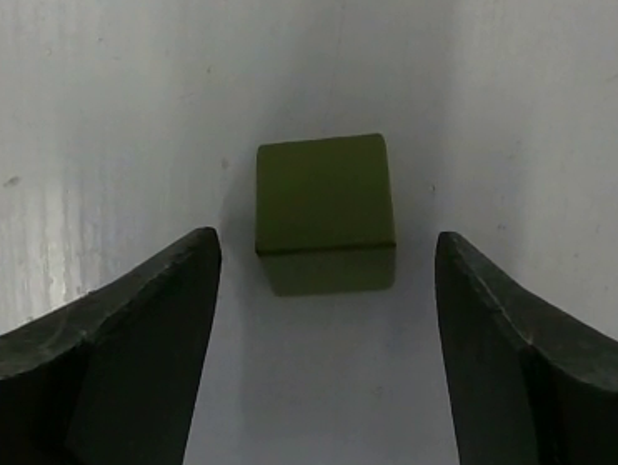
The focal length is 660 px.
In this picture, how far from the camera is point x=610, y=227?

Approximately 15.2 centimetres

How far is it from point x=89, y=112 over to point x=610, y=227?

Approximately 12.4 centimetres

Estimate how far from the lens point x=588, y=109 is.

Approximately 14.2 centimetres

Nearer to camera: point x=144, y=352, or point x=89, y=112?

Point x=144, y=352

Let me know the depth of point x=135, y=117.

Approximately 14.8 centimetres

